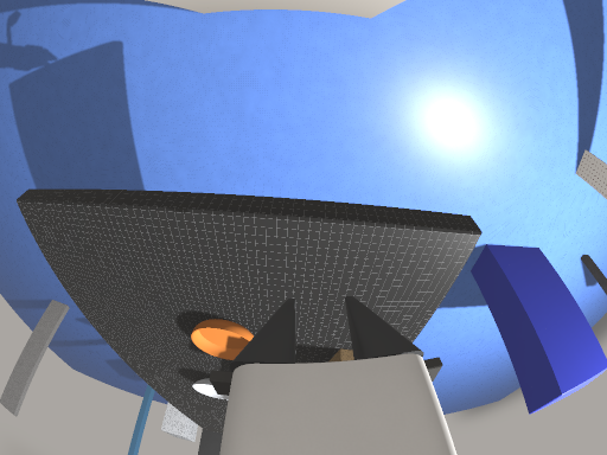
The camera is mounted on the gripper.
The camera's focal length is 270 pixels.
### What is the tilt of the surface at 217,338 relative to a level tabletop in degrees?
About 1 deg

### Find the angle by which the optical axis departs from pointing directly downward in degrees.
About 37 deg

